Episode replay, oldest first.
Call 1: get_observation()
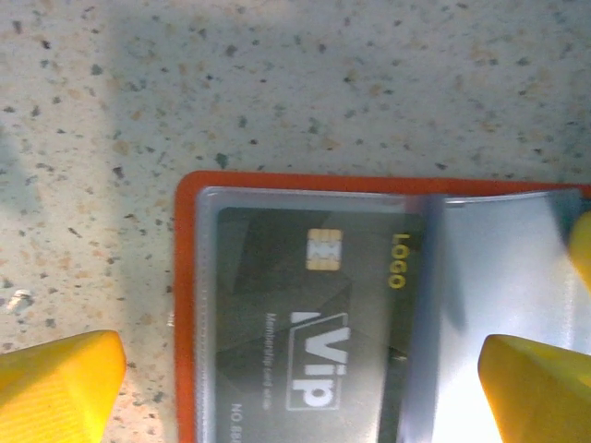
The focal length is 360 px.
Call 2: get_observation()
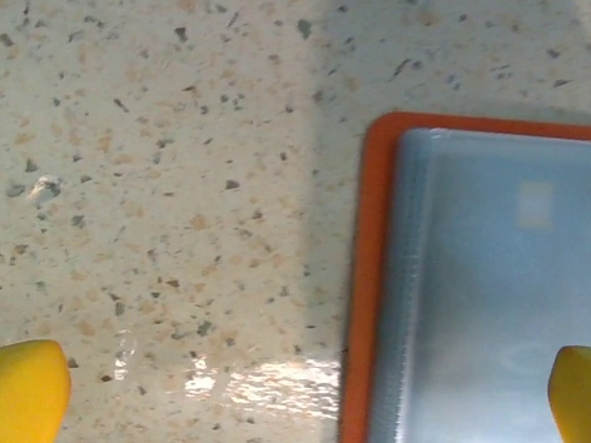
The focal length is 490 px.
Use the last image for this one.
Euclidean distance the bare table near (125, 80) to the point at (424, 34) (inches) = 2.8
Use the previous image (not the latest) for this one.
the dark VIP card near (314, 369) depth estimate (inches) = 4.3
